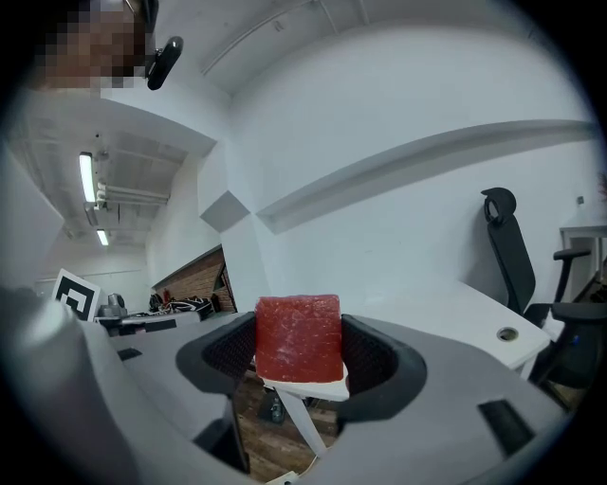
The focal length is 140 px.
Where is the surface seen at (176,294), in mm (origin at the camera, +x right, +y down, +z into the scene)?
(-2436, 987, 2157)

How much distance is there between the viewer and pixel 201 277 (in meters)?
1.579

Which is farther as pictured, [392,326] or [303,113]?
[303,113]

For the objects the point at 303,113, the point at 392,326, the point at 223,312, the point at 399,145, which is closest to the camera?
the point at 392,326

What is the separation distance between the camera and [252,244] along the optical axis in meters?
0.874

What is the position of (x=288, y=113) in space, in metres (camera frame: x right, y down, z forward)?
(-0.094, -0.871, 0.761)

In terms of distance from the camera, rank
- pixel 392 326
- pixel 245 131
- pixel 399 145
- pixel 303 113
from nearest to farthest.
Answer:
pixel 392 326 → pixel 399 145 → pixel 303 113 → pixel 245 131

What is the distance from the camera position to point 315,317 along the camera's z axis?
87mm

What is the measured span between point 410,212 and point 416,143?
345 millimetres

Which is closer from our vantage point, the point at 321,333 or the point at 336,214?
the point at 321,333

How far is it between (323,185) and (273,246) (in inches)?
20.20

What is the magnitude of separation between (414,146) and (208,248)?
172.3cm

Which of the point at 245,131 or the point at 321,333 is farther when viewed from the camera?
the point at 245,131

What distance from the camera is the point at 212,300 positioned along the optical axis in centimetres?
137.0

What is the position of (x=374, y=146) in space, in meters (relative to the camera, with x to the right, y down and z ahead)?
(0.334, -0.455, 0.556)

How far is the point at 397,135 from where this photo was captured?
19.70 inches

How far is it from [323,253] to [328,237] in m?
0.101

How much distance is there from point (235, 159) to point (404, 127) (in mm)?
1029

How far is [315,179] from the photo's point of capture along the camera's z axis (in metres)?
0.698

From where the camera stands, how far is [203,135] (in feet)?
2.501

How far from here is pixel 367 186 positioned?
717mm

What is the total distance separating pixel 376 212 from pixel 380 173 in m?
0.220

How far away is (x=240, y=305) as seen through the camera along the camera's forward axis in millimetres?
965
